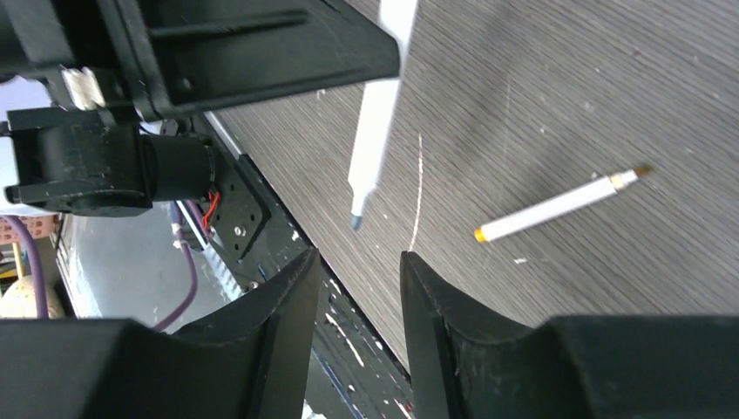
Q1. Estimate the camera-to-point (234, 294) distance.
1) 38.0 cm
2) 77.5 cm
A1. 1) 38.0 cm

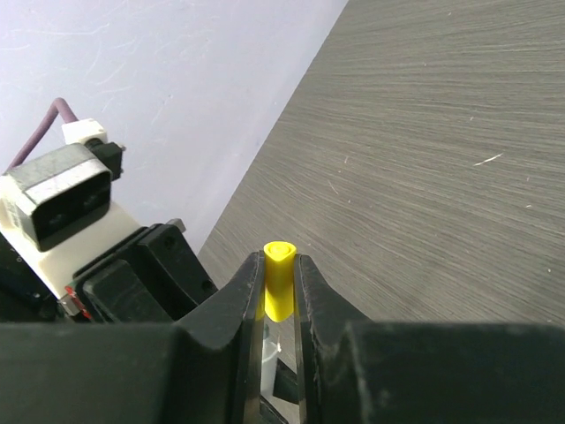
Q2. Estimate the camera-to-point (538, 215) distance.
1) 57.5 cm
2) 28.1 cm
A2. 2) 28.1 cm

